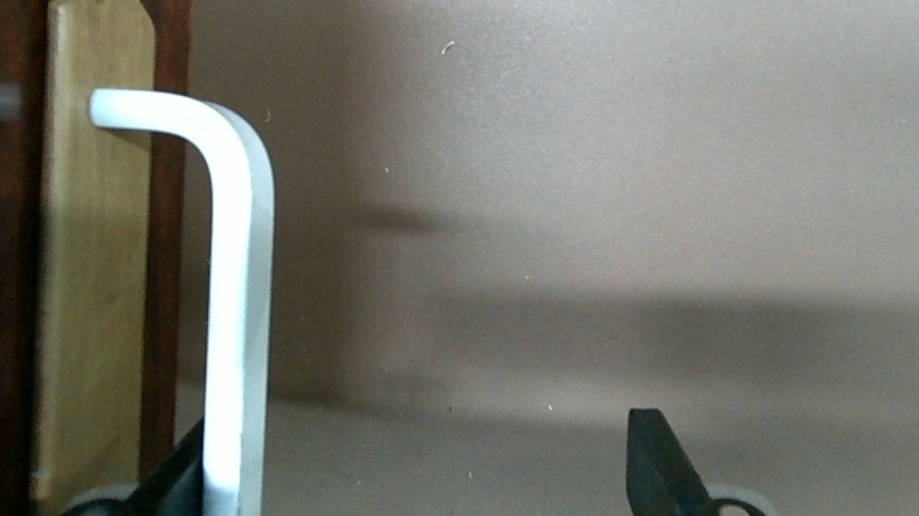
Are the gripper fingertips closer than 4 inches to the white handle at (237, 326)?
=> Yes
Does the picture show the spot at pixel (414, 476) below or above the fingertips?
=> Below
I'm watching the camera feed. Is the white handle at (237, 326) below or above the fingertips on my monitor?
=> Above
